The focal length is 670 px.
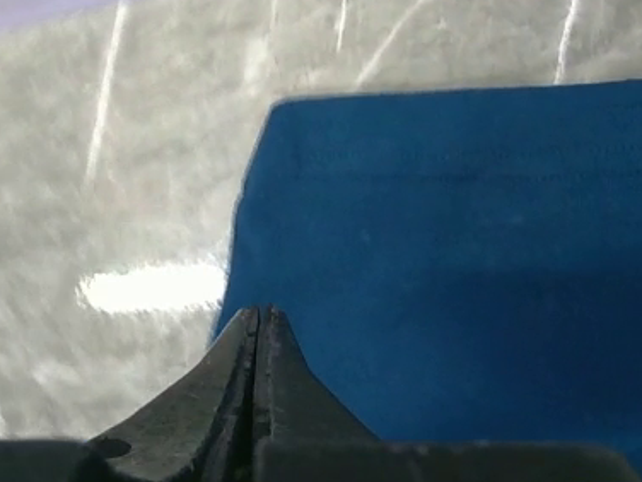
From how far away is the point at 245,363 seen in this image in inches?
4.43

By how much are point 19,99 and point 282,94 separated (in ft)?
0.330

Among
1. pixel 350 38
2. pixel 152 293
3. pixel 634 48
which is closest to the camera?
pixel 634 48

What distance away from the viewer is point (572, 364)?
183mm

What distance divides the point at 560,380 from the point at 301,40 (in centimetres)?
12.3

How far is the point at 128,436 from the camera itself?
3.15 inches

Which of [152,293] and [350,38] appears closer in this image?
[350,38]

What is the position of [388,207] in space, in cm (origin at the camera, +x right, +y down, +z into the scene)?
(1.9, -1.0, 19.5)

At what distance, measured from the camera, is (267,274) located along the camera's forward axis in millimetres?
207

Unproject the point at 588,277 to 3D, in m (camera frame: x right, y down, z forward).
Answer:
(0.070, 0.010, 0.181)

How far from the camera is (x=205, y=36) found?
0.214 m

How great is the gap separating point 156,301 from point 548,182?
12.7 cm

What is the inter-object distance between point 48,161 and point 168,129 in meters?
0.049

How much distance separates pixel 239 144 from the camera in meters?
0.211

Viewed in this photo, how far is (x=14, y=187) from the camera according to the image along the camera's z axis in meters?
0.236

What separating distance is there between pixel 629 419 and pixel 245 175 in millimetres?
128

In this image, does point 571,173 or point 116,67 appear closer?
point 571,173

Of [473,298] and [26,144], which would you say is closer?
[473,298]

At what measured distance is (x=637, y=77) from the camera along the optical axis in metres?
0.179

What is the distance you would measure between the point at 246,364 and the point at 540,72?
12.3cm

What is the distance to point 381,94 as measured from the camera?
0.197 meters

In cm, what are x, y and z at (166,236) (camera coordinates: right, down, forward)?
(-5.1, -0.1, 21.9)

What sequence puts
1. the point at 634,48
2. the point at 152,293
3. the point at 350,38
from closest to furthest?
the point at 634,48, the point at 350,38, the point at 152,293
